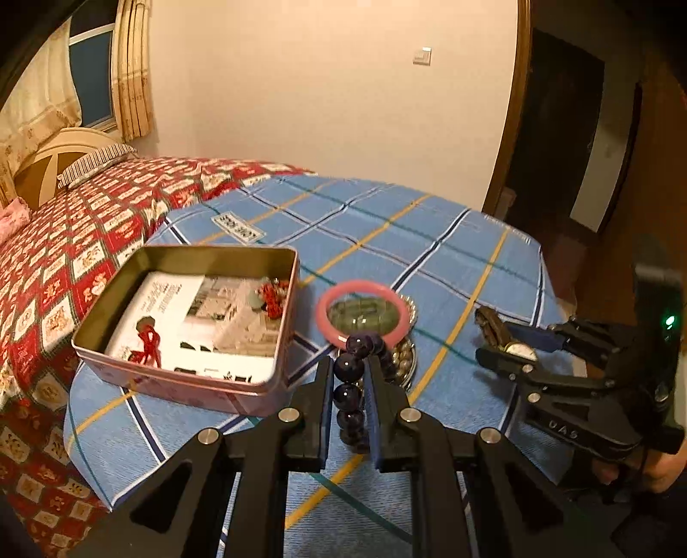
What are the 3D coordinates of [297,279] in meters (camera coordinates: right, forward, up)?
(-0.045, 0.239, 0.015)

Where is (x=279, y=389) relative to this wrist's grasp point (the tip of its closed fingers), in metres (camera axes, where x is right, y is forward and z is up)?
(-0.043, 0.029, -0.025)

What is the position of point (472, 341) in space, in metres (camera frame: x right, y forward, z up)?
(0.121, 0.229, -0.043)

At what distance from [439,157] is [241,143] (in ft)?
4.668

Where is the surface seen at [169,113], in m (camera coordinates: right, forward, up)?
(-1.534, 1.487, 1.586)

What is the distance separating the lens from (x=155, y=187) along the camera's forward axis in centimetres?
48.4

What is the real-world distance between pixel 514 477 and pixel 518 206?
2275mm

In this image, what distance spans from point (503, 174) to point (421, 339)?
1206mm

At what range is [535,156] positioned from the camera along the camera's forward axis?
1.418 meters

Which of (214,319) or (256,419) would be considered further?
(214,319)

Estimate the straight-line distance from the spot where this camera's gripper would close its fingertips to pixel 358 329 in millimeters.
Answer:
68

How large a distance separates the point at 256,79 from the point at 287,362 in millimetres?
1893

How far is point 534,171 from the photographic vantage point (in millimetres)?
1499

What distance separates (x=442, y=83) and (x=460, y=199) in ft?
2.000

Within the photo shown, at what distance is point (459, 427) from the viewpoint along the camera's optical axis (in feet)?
0.537

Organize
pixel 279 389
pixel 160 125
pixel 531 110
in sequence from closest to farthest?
pixel 279 389, pixel 531 110, pixel 160 125

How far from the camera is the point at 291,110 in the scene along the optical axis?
1.300 meters

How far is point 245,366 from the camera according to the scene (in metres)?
0.197

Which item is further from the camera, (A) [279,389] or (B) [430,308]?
(B) [430,308]

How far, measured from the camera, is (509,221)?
1.765 metres

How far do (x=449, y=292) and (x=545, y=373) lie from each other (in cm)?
16.0

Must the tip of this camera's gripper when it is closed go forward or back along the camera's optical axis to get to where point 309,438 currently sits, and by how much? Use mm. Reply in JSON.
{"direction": "back", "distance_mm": 61}

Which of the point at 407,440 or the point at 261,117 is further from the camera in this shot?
the point at 261,117

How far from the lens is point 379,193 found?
44.2cm

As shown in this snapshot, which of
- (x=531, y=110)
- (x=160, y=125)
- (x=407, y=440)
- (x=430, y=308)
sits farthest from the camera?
(x=160, y=125)

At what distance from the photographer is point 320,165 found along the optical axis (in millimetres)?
1467

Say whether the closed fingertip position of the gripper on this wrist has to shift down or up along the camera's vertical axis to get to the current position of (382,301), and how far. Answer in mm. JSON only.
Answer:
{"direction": "up", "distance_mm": 30}
